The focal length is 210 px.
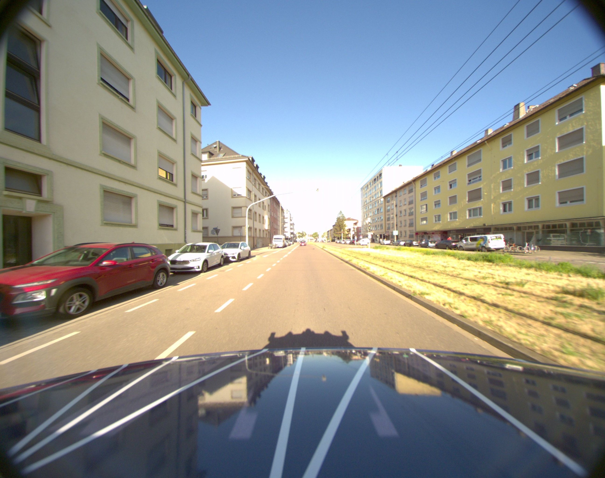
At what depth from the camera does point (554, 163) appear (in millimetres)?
21968

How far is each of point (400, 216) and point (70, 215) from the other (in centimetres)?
6167

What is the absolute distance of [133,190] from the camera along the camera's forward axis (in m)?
11.2

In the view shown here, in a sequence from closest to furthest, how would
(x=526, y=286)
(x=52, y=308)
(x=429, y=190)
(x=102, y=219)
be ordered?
(x=52, y=308) → (x=526, y=286) → (x=102, y=219) → (x=429, y=190)

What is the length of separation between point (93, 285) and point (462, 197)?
44.0m

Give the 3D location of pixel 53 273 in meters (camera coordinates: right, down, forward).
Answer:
(-5.61, 0.71, 4.76)

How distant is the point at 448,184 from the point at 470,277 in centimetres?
3829

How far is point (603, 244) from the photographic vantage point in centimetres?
1842

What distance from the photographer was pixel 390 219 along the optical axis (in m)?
64.7

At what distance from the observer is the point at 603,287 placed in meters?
6.15

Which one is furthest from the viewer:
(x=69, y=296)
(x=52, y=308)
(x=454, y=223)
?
(x=454, y=223)

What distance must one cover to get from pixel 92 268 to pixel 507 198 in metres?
38.7

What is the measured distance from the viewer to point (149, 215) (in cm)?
1238

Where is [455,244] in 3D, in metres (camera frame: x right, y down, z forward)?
(21.94, 0.42, 30.80)

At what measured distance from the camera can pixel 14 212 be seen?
258 inches

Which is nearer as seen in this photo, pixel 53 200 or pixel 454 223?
pixel 53 200

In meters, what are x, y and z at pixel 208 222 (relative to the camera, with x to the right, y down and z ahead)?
(-15.33, -3.04, 34.27)

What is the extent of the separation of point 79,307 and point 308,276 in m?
7.21

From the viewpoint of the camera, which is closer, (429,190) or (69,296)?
(69,296)

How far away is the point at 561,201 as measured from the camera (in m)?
21.6

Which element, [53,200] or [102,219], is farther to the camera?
[102,219]

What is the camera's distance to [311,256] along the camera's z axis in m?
20.2

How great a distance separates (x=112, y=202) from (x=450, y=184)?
150 ft
